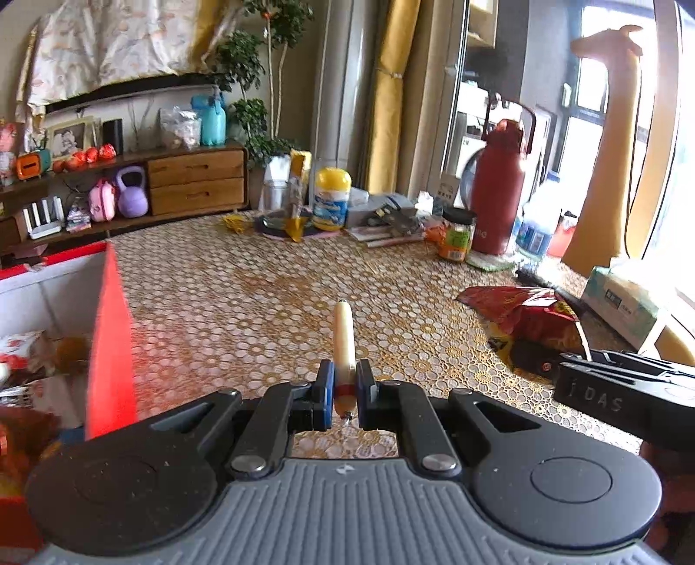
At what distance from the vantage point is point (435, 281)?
469 mm

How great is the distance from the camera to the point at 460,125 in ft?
4.89

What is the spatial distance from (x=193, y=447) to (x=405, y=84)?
1754 millimetres

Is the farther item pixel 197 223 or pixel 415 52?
pixel 415 52

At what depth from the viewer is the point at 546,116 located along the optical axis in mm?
1852

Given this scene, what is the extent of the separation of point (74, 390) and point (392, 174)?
5.433 ft

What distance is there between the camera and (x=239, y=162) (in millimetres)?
1457

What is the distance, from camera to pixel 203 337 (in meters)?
0.32

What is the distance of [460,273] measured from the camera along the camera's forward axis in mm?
499

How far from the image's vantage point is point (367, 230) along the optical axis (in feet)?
1.90

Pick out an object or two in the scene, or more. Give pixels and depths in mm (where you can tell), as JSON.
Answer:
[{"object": "cream-coloured snack stick", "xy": [343, 334]}, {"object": "red box", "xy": [110, 343], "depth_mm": 192}]

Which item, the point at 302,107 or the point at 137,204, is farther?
the point at 302,107

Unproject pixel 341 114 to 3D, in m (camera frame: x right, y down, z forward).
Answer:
(-0.016, -0.884, 1.481)

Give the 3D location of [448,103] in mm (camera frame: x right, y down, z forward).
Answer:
(499, -900, 1334)

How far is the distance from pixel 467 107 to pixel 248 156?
1.18 m

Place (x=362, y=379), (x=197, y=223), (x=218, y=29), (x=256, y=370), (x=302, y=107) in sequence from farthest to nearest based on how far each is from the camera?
(x=302, y=107) > (x=218, y=29) > (x=197, y=223) > (x=256, y=370) > (x=362, y=379)

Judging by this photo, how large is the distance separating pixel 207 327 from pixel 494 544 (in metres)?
0.34

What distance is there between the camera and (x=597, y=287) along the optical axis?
41.8 cm
